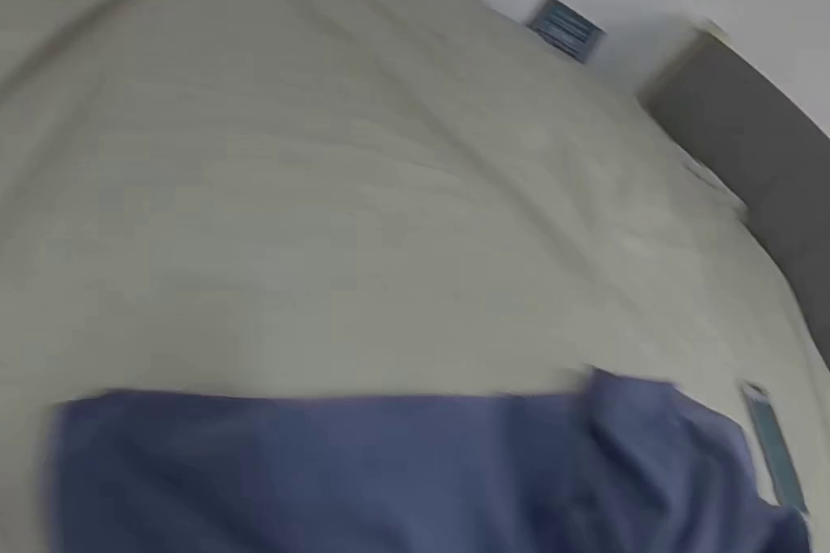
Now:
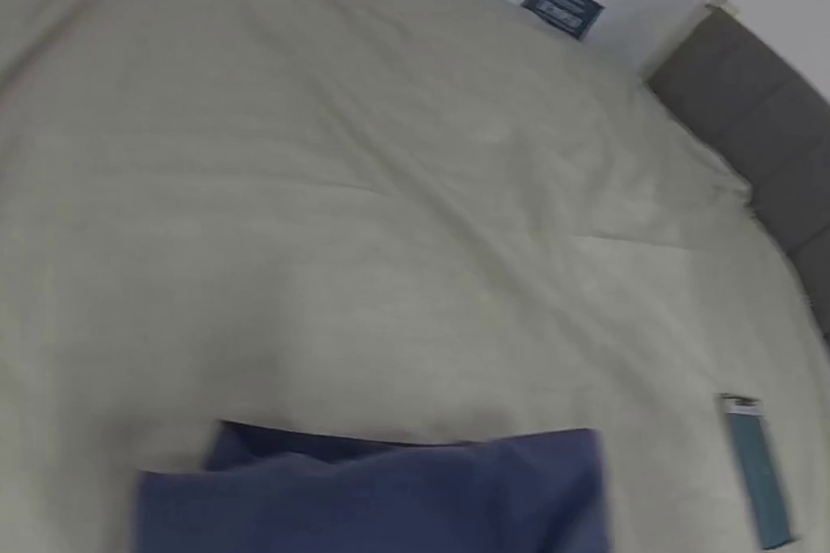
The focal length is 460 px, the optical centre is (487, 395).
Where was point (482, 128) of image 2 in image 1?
[528, 131]
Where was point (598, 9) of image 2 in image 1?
[597, 32]
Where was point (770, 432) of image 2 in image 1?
[779, 420]
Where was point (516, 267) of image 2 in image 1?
[578, 254]
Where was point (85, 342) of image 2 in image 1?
[196, 271]
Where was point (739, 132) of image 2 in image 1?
[731, 152]
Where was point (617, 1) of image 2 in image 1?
[614, 26]
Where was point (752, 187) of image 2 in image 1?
[744, 203]
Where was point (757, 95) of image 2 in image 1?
[748, 119]
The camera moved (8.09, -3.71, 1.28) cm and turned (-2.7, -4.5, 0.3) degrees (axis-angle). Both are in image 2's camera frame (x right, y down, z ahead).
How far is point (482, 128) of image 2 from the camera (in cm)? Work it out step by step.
Match in image 1: (528, 131)
Lens distortion: too large to triangulate
Depth ≈ 40.8 cm
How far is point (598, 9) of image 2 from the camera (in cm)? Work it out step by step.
Match in image 1: (597, 32)
Lens distortion: too large to triangulate
Depth ≈ 82.5 cm
